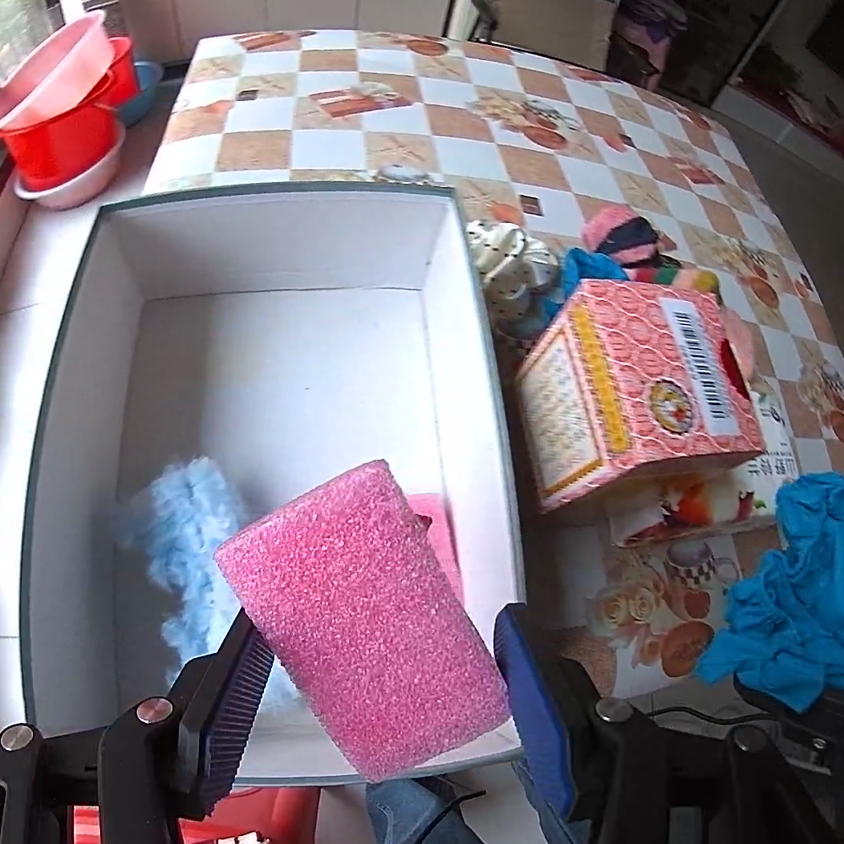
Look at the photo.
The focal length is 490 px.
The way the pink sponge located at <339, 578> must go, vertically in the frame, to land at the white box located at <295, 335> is up.
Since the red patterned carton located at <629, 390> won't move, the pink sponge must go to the right in the image to meet it.
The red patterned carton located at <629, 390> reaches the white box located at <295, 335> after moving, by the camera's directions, 143 mm left, 64 mm up and 147 mm forward.
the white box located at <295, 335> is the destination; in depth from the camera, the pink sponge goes farther
